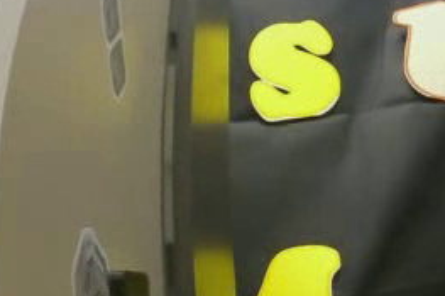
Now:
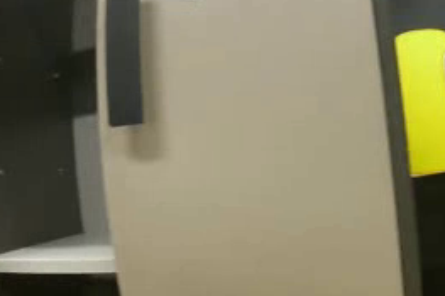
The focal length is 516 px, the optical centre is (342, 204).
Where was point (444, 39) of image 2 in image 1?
[331, 257]
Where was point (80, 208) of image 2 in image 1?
out of view
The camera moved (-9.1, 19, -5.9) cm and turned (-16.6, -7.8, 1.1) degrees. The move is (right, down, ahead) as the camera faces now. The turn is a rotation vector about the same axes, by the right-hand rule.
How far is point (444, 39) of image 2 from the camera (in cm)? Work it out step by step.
In image 1: (331, 257)
Lens distortion: too large to triangulate
Estimated depth ≈ 83.3 cm
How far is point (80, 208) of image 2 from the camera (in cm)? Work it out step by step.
In image 1: out of view, so can't triangulate
Estimated depth ≈ 81.9 cm
